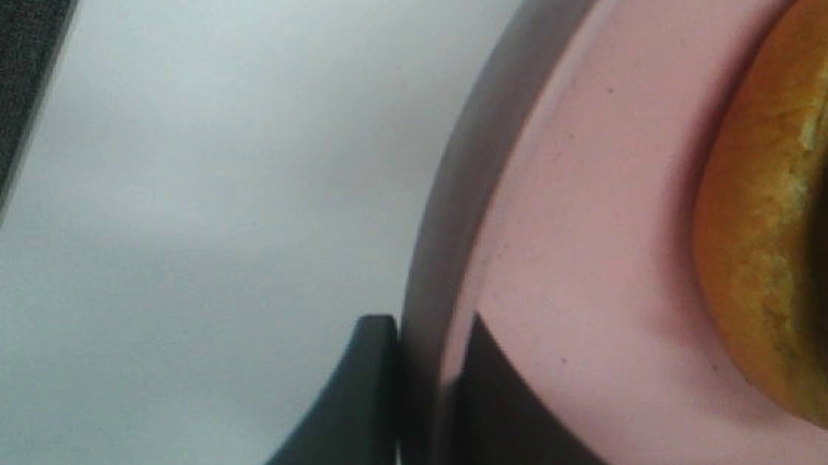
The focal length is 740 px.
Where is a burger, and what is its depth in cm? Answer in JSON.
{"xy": [774, 247], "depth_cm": 13.0}
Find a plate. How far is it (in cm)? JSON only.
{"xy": [594, 216], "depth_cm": 13.0}
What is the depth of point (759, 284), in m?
0.132
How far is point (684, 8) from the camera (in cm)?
12.4
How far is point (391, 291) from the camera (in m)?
0.251
